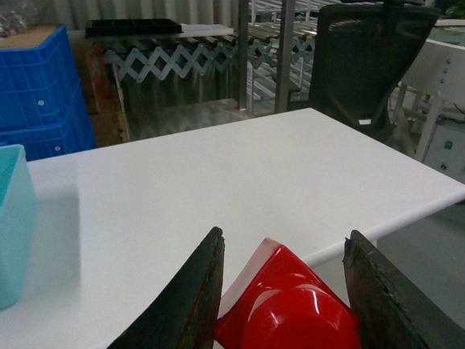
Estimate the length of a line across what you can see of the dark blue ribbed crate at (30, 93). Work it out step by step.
True span ~ 15.3 cm
Endpoints: (19, 49), (39, 125)
Span in pixels = sqrt((39 - 19)**2 + (125 - 49)**2) = 79 px
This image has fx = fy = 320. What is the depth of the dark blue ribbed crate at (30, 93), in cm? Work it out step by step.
Depth = focal length * true span / span in pixels = 320 * 15.3 / 79 = 62.0 cm
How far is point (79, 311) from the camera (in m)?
0.370
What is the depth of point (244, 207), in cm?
55.7
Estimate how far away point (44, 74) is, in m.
0.647
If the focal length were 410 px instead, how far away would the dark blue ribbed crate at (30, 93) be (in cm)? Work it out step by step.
Depth = focal length * true span / span in pixels = 410 * 15.3 / 79 = 79.4 cm
